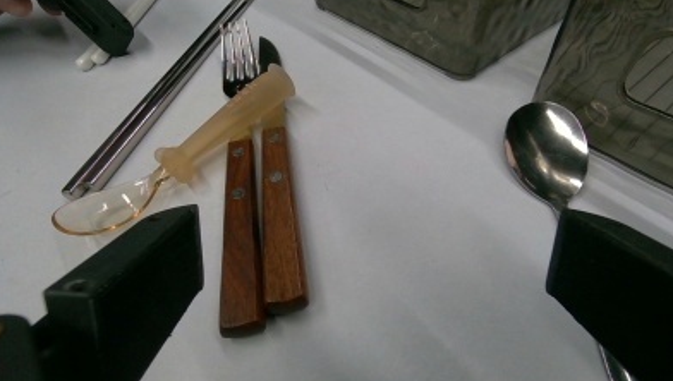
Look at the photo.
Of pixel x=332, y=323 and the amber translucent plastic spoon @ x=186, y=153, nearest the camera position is pixel x=332, y=323.
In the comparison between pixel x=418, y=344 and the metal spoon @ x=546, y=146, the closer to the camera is pixel x=418, y=344.
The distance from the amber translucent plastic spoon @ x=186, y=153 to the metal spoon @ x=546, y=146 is 0.168 m.
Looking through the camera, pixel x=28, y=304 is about 0.150 m away.
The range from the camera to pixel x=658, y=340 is 0.066 m.
